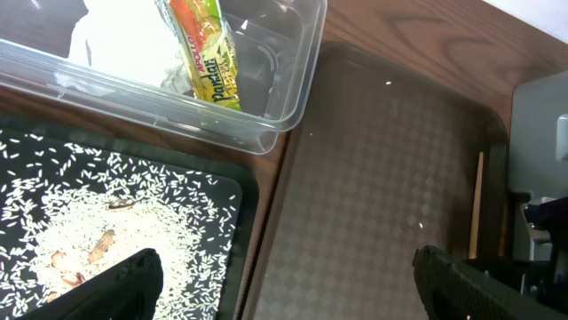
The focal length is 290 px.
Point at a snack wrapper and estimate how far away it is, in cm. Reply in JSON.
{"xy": [192, 17], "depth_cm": 25.6}
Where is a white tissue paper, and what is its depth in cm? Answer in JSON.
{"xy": [125, 44], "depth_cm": 27.1}
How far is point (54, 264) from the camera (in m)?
0.244
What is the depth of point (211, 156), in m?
0.295
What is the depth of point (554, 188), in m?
0.350
